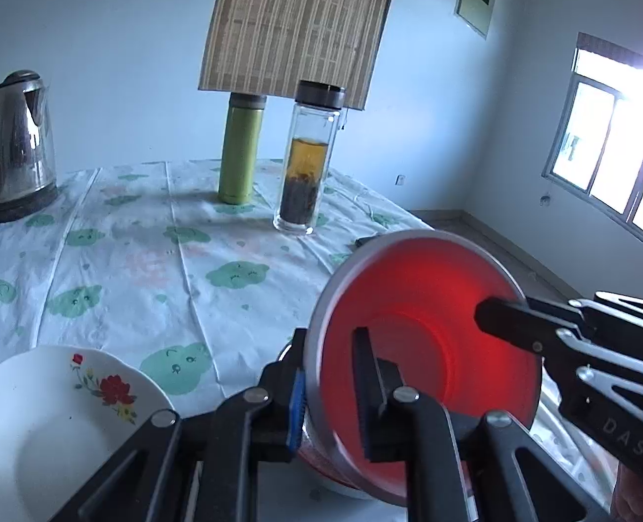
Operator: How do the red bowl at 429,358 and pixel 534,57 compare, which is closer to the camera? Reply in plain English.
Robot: Out of the red bowl at 429,358 and pixel 534,57, closest to the camera is the red bowl at 429,358.
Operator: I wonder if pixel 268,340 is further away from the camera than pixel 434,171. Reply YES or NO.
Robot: NO
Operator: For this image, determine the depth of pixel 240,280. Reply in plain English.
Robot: Judging by eye, pixel 240,280 is 32.3 cm from the camera.
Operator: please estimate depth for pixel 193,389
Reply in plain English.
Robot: The distance between the lens and pixel 193,389 is 19.7 cm.
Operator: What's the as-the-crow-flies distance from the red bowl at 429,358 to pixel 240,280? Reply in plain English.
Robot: Straight-line distance, the red bowl at 429,358 to pixel 240,280: 22.7 cm.
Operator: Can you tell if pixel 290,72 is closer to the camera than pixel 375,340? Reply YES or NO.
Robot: NO
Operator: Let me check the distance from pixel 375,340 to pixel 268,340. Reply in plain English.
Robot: The estimated distance from pixel 268,340 to pixel 375,340 is 13.3 cm.
